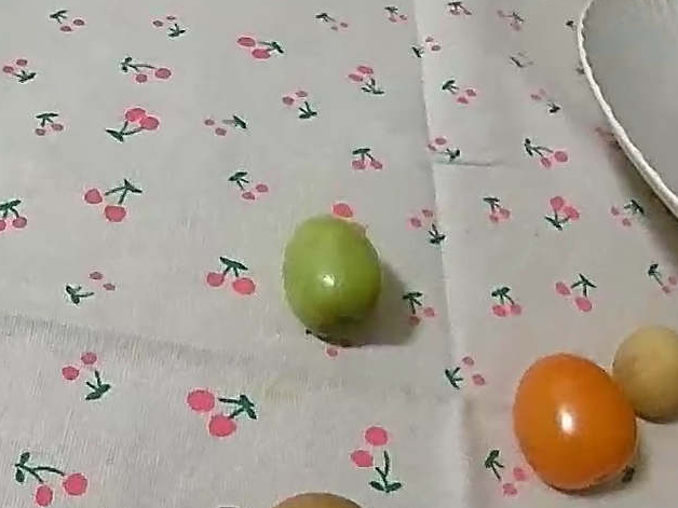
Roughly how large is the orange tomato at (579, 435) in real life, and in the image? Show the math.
Physical size: about 3.7 cm
Edge pixels: (546, 357), (599, 483)
Apparent size = sqrt((599 - 546)^2 + (483 - 357)^2) = 137 px
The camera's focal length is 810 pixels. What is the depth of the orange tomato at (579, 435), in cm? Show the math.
Distance = focal length * physical size / apparent size = 810 * 3.7 / 137 = 21.9 cm
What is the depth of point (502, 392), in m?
0.227
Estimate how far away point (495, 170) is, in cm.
27.9
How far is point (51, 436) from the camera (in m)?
0.186
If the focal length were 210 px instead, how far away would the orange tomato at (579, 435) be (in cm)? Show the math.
Distance = focal length * physical size / apparent size = 210 * 3.7 / 137 = 5.7 cm
